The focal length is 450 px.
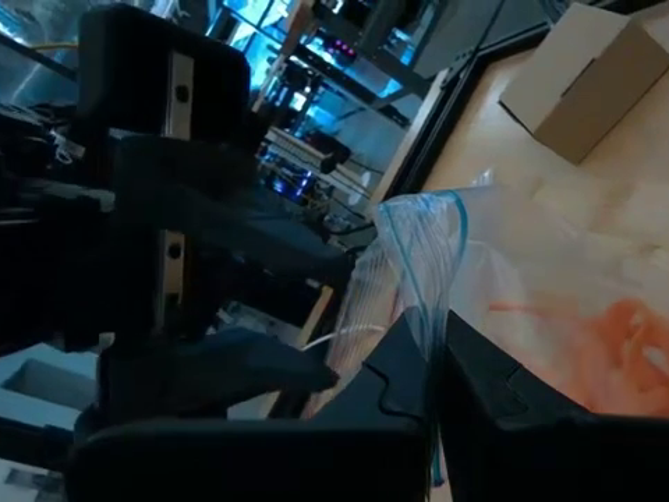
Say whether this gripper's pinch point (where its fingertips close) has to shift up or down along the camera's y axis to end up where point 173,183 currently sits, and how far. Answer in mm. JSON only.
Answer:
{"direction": "up", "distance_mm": 42}

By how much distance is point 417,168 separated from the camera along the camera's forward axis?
2.099 feet

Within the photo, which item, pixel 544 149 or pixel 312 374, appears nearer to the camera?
pixel 312 374

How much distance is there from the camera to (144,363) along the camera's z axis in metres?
0.18

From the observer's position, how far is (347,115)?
372.2 cm

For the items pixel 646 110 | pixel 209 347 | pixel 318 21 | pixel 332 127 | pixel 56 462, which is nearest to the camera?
pixel 209 347

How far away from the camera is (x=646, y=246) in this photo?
0.883 feet

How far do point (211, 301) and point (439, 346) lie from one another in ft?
0.46

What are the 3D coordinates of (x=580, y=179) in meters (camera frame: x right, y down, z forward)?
(0.201, -0.059, 0.351)

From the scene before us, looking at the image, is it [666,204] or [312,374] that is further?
[666,204]

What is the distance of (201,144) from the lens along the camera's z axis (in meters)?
0.17

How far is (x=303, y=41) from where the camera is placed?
2.46 metres

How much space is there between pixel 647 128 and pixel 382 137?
296.6cm

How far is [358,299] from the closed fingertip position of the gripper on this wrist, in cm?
52.5

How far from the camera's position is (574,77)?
328 mm

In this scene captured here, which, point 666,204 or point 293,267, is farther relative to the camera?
point 666,204

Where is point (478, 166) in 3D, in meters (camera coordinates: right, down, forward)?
(0.169, -0.099, 0.515)

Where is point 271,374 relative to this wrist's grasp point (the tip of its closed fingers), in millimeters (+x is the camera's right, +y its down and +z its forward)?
(-44, 26, 59)

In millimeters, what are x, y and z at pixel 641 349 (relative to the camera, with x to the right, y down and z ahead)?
(174, 56, 238)

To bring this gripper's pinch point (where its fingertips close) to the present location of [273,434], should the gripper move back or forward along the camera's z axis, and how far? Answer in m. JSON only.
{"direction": "back", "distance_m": 0.072}

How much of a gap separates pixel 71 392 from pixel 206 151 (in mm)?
5716

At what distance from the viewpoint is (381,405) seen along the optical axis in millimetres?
62

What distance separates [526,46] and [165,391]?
21.83 inches

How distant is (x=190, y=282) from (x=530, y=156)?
0.36 m

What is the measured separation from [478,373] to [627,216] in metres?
0.29

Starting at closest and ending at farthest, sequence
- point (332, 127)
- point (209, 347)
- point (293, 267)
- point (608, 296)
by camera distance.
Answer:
point (293, 267), point (209, 347), point (608, 296), point (332, 127)

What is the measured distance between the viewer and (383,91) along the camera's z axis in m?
2.52
